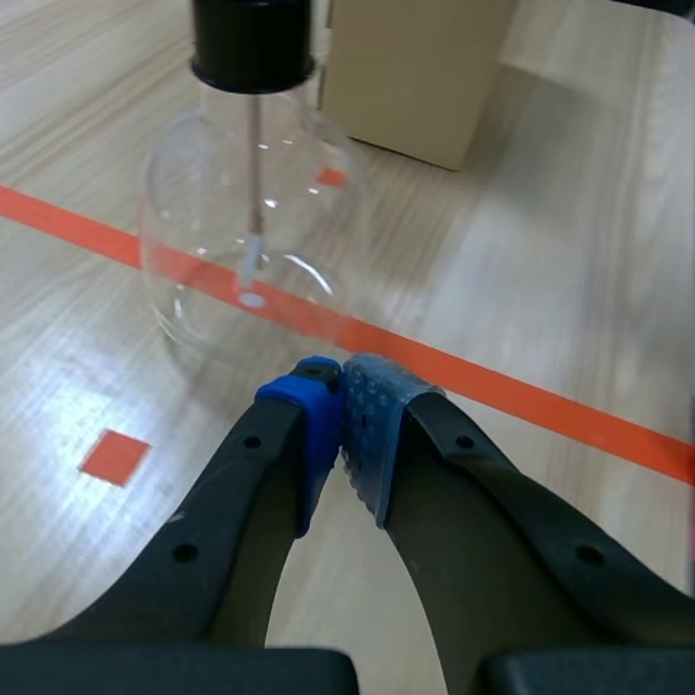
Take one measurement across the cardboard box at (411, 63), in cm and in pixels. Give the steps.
Real size: about 9.6 cm
Edge pixels: (330, 41), (490, 86)
Size in pixels = sqrt((490 - 330)^2 + (86 - 41)^2) = 166 px
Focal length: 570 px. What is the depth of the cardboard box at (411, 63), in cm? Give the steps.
Depth = focal length * real size / size in pixels = 570 * 9.6 / 166 = 33.0 cm
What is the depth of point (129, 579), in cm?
6.6
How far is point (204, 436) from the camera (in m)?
0.226
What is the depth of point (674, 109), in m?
0.425
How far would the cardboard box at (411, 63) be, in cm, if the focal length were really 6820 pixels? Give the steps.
Depth = focal length * real size / size in pixels = 6820 * 9.6 / 166 = 394.4 cm
